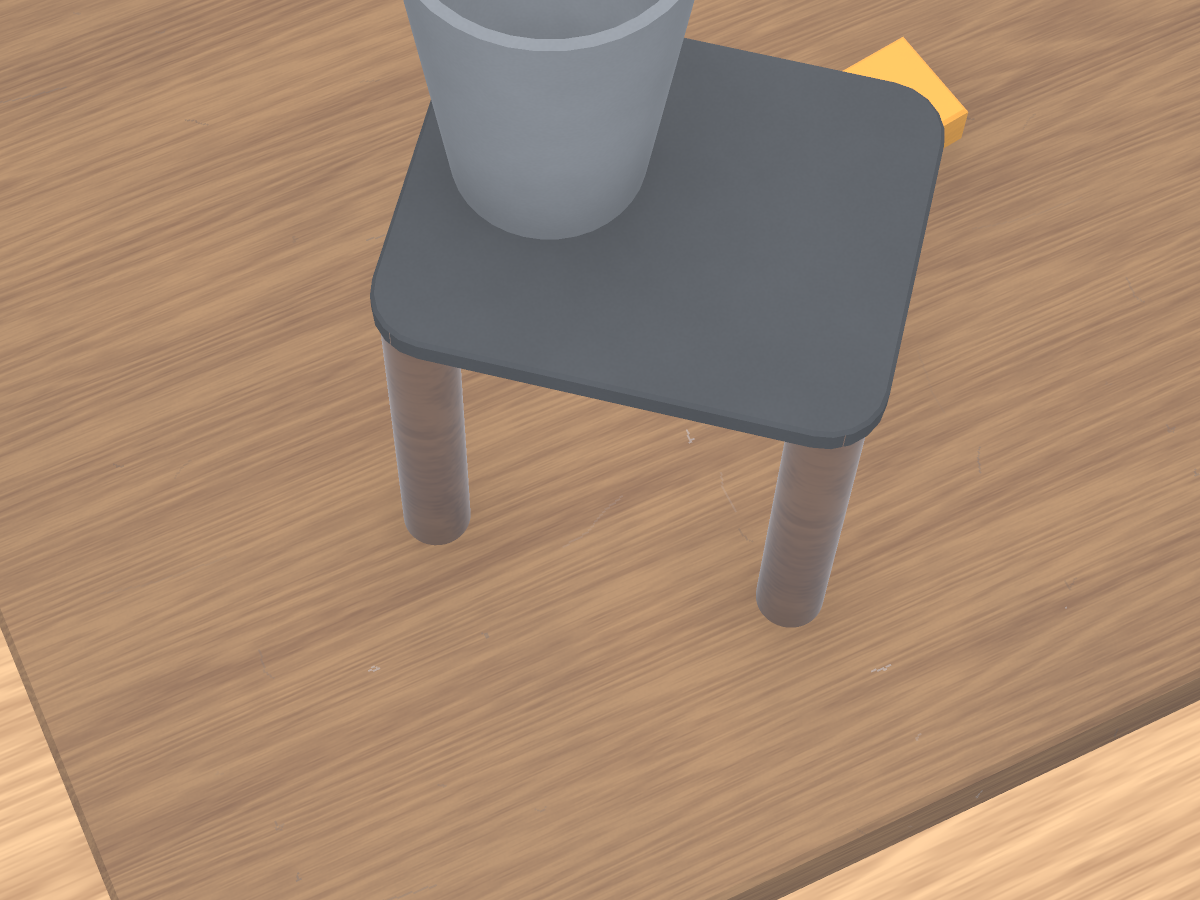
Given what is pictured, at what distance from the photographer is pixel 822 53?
2.530 ft

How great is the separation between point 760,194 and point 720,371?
5.0cm

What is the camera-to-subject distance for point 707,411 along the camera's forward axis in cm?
58.4

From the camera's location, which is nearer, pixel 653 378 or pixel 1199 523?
pixel 653 378

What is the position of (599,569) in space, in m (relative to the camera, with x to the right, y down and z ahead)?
(0.000, 0.033, 0.695)

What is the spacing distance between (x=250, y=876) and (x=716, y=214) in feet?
0.69

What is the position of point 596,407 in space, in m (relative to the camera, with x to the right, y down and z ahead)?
(-0.001, -0.012, 0.716)

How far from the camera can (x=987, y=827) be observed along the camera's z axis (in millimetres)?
1421

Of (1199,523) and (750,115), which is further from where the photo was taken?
(1199,523)

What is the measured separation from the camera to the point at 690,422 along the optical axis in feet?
2.35

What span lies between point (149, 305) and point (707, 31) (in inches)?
7.50

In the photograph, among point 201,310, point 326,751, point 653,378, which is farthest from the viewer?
point 201,310

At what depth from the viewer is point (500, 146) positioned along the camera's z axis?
1.839 feet

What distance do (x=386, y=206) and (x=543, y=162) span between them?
18.8 centimetres

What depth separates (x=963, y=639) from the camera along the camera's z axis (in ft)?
2.25

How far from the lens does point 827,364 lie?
58.9 centimetres

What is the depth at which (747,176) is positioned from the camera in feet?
2.01

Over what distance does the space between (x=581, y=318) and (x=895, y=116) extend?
0.316 ft

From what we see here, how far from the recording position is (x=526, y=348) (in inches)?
23.22

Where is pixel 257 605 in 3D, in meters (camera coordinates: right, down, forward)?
(-0.094, 0.042, 0.688)

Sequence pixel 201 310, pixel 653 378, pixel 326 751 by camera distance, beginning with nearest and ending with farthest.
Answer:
pixel 653 378
pixel 326 751
pixel 201 310

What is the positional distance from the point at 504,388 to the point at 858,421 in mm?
162
